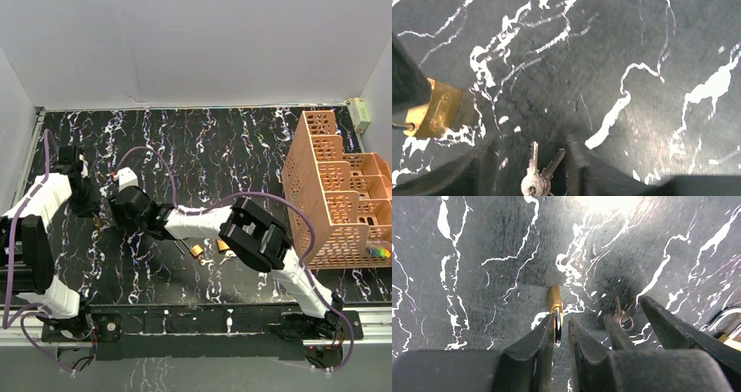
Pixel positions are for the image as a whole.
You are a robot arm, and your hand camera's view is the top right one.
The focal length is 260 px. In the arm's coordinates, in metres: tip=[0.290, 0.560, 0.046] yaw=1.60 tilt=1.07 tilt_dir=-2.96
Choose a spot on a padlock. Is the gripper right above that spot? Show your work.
Padlock: at (432, 110)
Spot straight below the gripper: (539, 142)
Gap right in the picture: about -0.061 m
Gap up in the picture: about 0.020 m
Picture right, in the arm's axes = (cos(yaw), sin(yaw)) = (cos(1.60), sin(1.60)) = (-0.029, 1.000)
Picture up, in the arm's axes = (-sin(yaw), cos(yaw)) = (-1.000, -0.029)
Move = gap right * picture right + gap up * picture up = -0.061 * (-0.029, 1.000) + 0.020 * (-1.000, -0.029) = (-0.018, -0.062) m
Goal = tip + move = (0.290, 0.560) + (-0.018, -0.062) = (0.272, 0.498) m
Distance to move = sqrt((-0.018)^2 + (-0.062)^2) = 0.065 m
Lined up (within 0.02 m)? 0.065 >= 0.02, so no
